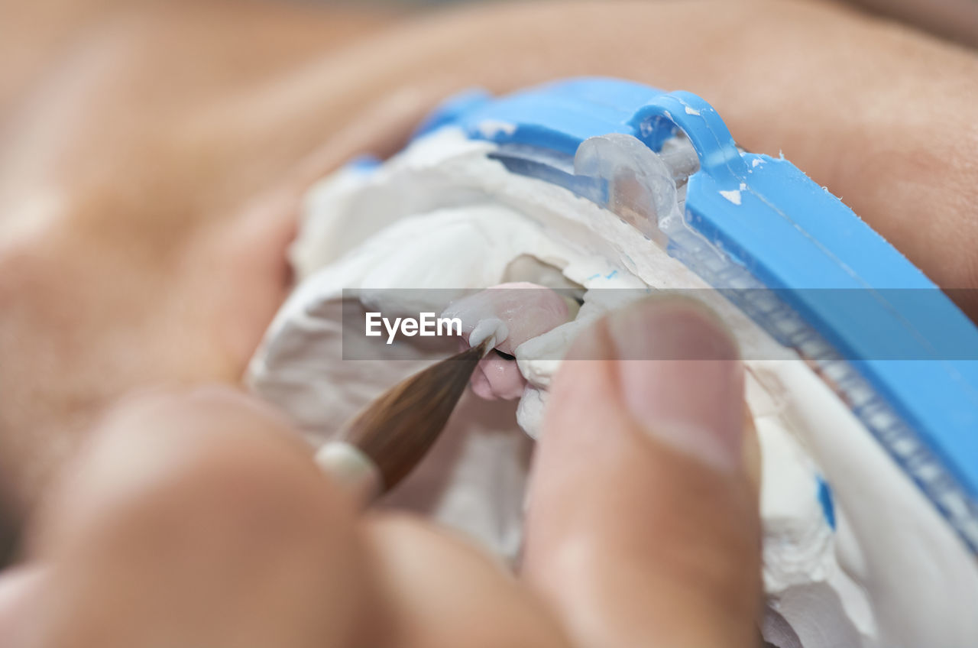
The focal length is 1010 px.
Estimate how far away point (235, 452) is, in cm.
6.3
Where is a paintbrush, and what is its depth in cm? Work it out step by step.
Location: (398, 427)
Edge pixels: (339, 480), (494, 337)
Size in the image = √((494 − 339)² + (480 − 337)²) = 211 px
Physical size ≈ 1.9 cm
Depth = focal length × physical size ÷ size in the image = 1010 × 1.9 ÷ 211 = 9.1 cm
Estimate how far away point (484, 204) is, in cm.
10.5
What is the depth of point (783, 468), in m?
0.085
